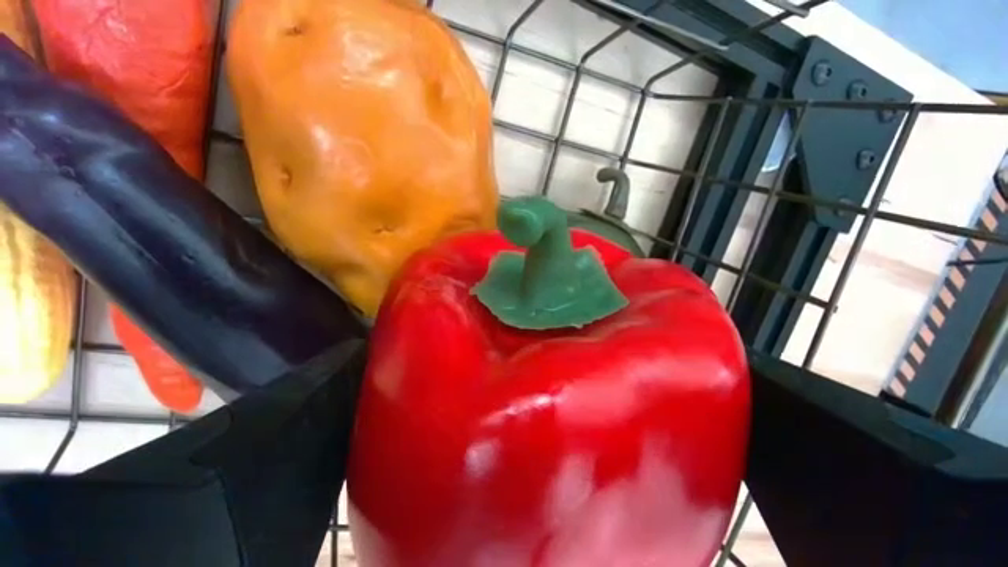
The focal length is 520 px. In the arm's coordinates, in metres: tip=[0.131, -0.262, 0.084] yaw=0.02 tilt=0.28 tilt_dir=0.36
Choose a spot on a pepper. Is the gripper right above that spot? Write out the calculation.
Pepper: at (552, 432)
Where the gripper would land: (552, 368)
Offset right in the image ≈ -0.014 m
Offset up in the image ≈ 0.008 m (as if seen from straight overhead; perspective puts the point's pixel below the landing spot)
Image right, in the arm's axes = (cos(yaw), sin(yaw)) = (cos(0.02), sin(0.02)) = (1.000, 0.020)
Image up, in the arm's axes = (-sin(yaw), cos(yaw)) = (-0.020, 1.000)
Move = offset right * image right + offset up * image up = -0.014 * (1.000, 0.020) + 0.008 * (-0.020, 1.000) = (-0.014, 0.008) m
Goal = tip + move = (0.131, -0.262) + (-0.014, 0.008) = (0.117, -0.254) m
Length of the move = sqrt((-0.014)^2 + 0.008^2) = 0.016 m
Lined up (within 0.02 m)? 0.016 < 0.02, so yes
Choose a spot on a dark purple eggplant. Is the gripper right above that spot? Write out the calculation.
Dark purple eggplant: at (205, 282)
Where the gripper would land: (552, 368)
Offset right in the image ≈ -0.075 m
Offset up in the image ≈ 0.013 m
Image right, in the arm's axes = (cos(yaw), sin(yaw)) = (cos(0.02), sin(0.02)) = (1.000, 0.020)
Image up, in the arm's axes = (-sin(yaw), cos(yaw)) = (-0.020, 1.000)
Move = offset right * image right + offset up * image up = -0.075 * (1.000, 0.020) + 0.013 * (-0.020, 1.000) = (-0.075, 0.011) m
Goal = tip + move = (0.131, -0.262) + (-0.075, 0.011) = (0.056, -0.251) m
Length of the move = sqrt((-0.075)^2 + 0.011^2) = 0.076 m
Lined up (within 0.02 m)? 0.076 >= 0.02, so no
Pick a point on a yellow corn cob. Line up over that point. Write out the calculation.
Yellow corn cob: at (37, 273)
Where the gripper would land: (552, 368)
Offset right in the image ≈ -0.121 m
Offset up in the image ≈ 0.013 m
Image right, in the arm's axes = (cos(yaw), sin(yaw)) = (cos(0.02), sin(0.02)) = (1.000, 0.020)
Image up, in the arm's axes = (-sin(yaw), cos(yaw)) = (-0.020, 1.000)
Move = offset right * image right + offset up * image up = -0.121 * (1.000, 0.020) + 0.013 * (-0.020, 1.000) = (-0.121, 0.011) m
Goal = tip + move = (0.131, -0.262) + (-0.121, 0.011) = (0.010, -0.251) m
Length of the move = sqrt((-0.121)^2 + 0.011^2) = 0.121 m
Lined up before moving (within 0.02 m)? 0.121 >= 0.02, so no
